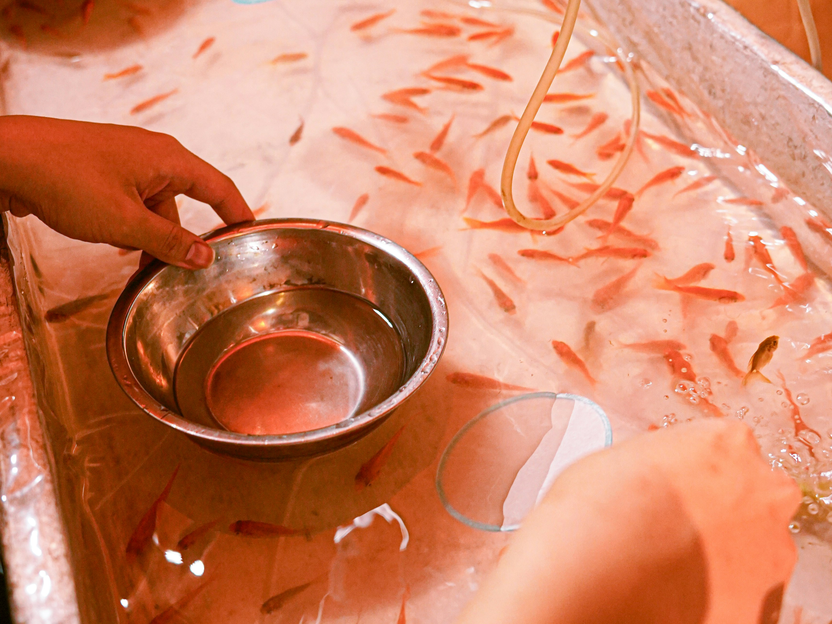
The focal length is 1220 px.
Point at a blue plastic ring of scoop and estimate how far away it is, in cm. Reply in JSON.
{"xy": [490, 414], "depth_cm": 58.0}
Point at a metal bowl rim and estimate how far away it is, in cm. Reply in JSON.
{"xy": [294, 435], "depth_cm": 51.6}
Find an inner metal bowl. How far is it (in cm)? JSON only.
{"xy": [278, 337], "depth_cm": 62.5}
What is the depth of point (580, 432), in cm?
56.3
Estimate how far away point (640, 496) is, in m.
0.417
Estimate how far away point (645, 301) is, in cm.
63.3
